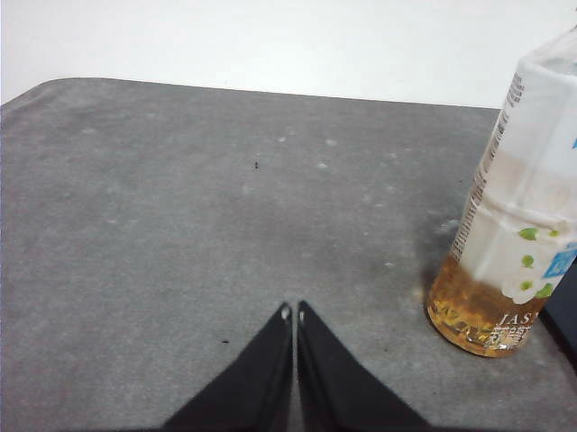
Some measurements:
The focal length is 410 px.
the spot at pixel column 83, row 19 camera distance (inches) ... 24.5
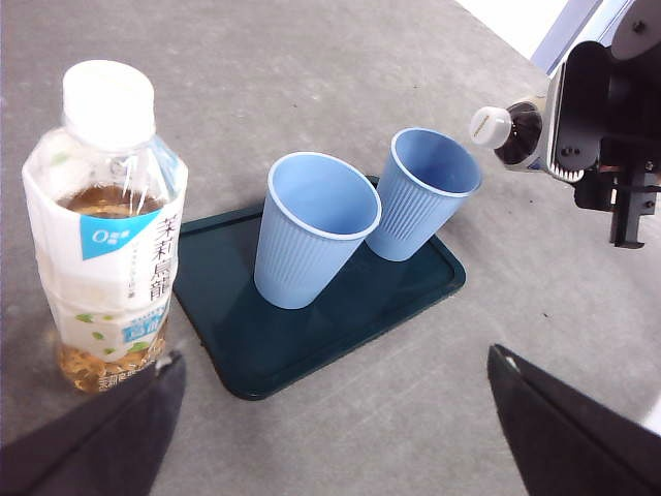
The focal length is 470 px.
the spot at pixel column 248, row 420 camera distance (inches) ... 12.7
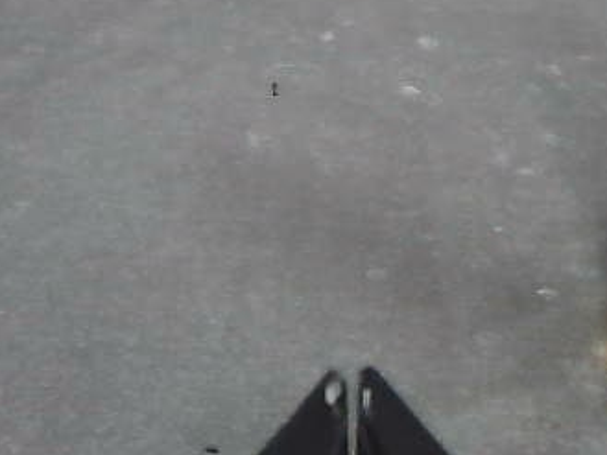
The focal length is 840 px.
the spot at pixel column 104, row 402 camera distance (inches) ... 10.8
